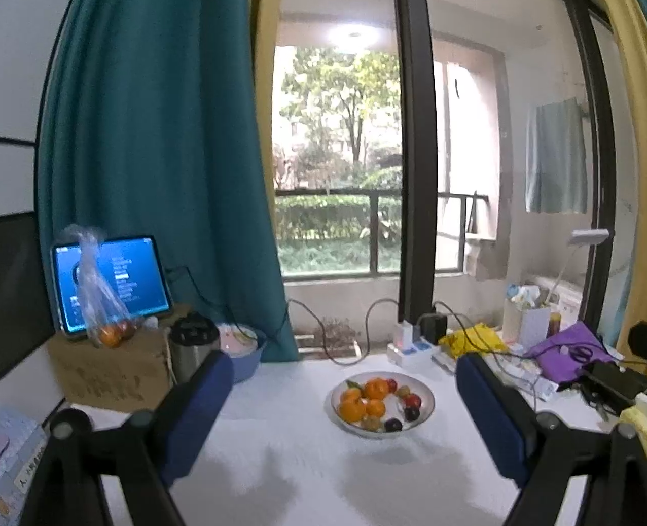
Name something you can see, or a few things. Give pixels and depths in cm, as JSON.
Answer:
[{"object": "fruit bowl", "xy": [425, 391], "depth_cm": 50.7}]

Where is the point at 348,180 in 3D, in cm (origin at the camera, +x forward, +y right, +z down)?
(73.9, 6.0, -20.2)

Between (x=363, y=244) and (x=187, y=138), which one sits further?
(x=363, y=244)

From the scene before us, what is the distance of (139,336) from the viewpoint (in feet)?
1.564

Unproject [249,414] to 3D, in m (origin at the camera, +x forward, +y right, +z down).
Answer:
(0.488, -0.132, 0.263)

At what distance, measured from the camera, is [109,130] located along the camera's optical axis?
0.492 metres

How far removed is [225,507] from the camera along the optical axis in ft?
0.944

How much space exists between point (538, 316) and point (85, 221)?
1055mm

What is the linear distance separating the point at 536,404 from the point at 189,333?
2.044 feet

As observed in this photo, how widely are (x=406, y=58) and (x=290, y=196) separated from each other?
1.530ft

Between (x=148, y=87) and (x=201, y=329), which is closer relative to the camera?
(x=201, y=329)

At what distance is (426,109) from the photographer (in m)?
0.653

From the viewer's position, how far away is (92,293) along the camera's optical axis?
1.391ft

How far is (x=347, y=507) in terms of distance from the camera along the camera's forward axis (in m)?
0.299

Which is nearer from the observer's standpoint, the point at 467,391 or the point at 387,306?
the point at 467,391

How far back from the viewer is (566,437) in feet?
0.181

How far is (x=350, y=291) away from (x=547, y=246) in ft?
2.417

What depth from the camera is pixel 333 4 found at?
2.011ft
